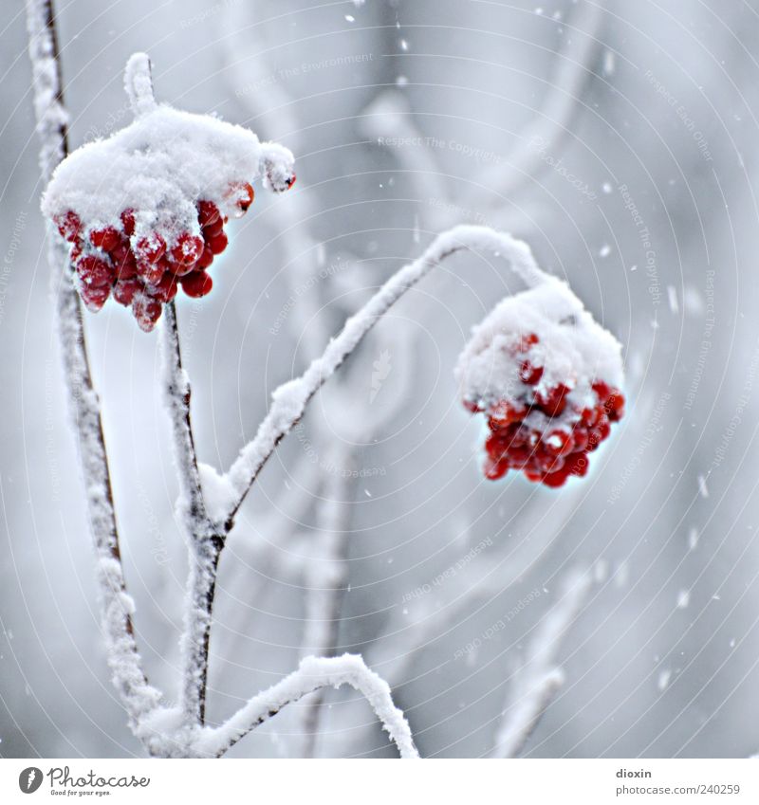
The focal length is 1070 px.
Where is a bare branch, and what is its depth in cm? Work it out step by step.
Location: (351, 339)
Opposite edges: (226, 476), (493, 231)
Size in pixels = sqrt((493 - 226)**2 + (476 - 231)**2) = 362 px
True size ~ 10.2 cm
Distance from the camera = focal length * true size / size in pixels = 1070 * 10.2 / 362 = 30.1 cm
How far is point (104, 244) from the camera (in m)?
0.264
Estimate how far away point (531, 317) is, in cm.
30.5
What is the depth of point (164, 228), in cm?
26.5
